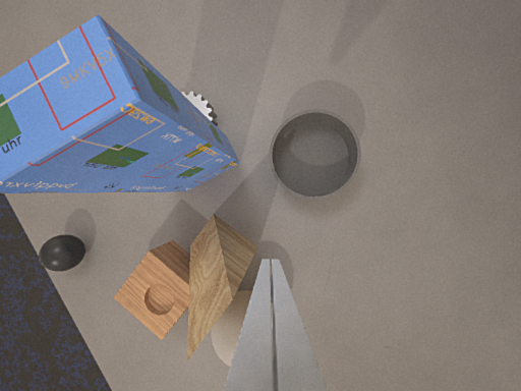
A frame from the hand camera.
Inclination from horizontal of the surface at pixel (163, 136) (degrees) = 90
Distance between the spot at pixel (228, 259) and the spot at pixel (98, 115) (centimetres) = 12.9
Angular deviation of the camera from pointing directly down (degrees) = 6
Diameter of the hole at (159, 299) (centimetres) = 2.9
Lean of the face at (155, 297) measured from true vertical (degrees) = 89
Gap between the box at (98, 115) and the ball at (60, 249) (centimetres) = 12.9
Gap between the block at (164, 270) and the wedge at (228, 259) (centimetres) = 0.8
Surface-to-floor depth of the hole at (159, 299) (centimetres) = 0.7
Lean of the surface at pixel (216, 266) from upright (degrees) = 26
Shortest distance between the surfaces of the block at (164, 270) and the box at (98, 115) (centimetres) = 5.7
